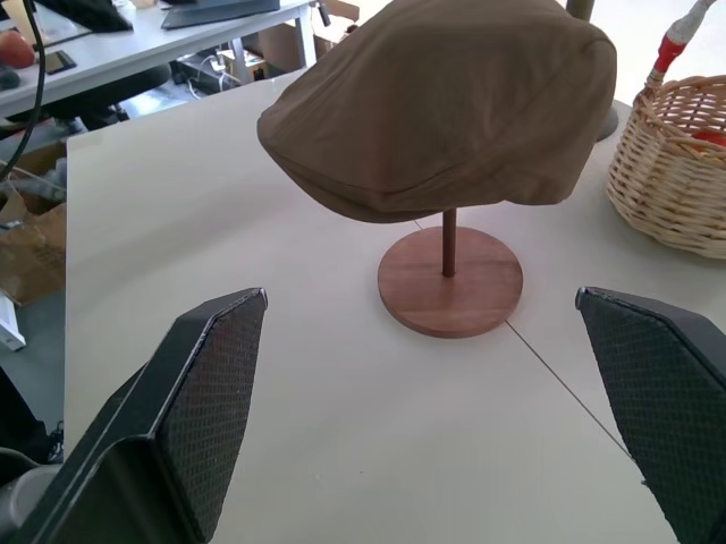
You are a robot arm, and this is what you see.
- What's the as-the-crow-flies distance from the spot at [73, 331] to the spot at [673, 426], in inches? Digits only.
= 20.2
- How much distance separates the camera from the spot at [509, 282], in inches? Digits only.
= 16.6
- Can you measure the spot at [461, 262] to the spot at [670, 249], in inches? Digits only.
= 8.1
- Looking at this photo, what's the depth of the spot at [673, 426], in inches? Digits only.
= 2.8
